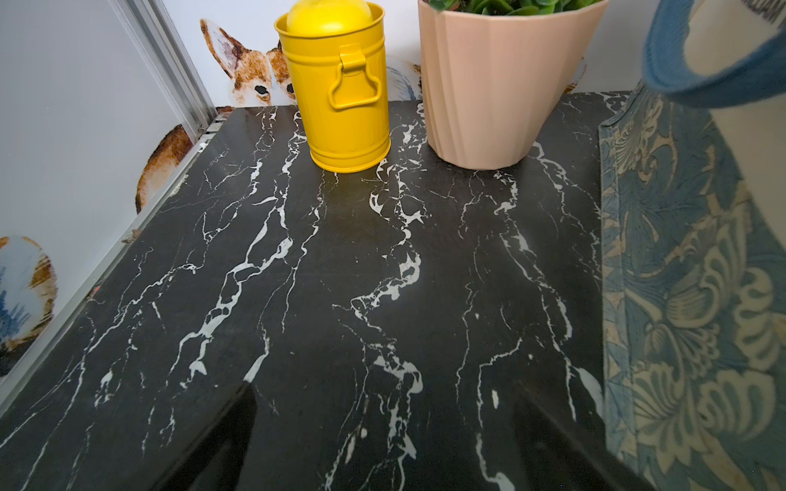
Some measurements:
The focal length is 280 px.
**How do I reposition the tool tip sideways and up or down so it's aimed at the handle at 353,64 in centimeters?**
2.4 left and 10.6 up

**How far does the TCP still need to travel forward to reach the level of the handle at 353,64 in centimeters? Number only.**
18.3

